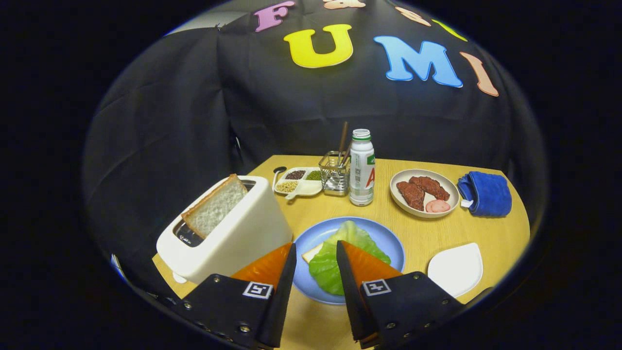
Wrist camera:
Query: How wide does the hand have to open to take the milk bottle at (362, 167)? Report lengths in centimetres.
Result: 6 centimetres
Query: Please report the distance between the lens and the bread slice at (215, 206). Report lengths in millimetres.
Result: 184 millimetres
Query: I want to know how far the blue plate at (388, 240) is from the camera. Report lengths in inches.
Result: 10 inches
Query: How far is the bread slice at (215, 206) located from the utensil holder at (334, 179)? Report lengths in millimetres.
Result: 316 millimetres
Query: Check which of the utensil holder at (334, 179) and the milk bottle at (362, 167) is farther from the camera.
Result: The utensil holder
